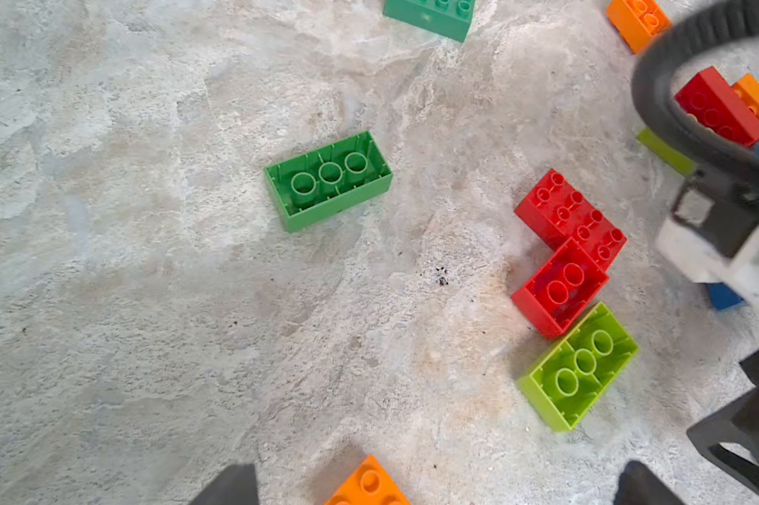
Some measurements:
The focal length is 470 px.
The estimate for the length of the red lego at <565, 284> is 5 centimetres.
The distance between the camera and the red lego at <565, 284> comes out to 27 centimetres.
